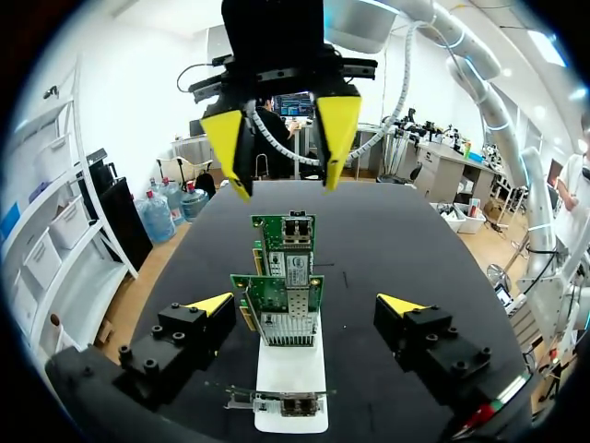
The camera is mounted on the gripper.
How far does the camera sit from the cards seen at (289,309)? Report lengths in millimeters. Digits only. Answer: 147
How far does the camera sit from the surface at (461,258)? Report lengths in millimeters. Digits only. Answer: 333
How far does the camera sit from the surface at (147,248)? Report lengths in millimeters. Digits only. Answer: 1319
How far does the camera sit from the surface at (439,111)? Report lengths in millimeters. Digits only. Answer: 2086
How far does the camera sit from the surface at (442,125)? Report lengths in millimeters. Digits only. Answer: 2191
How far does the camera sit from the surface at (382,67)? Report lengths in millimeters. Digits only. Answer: 1991
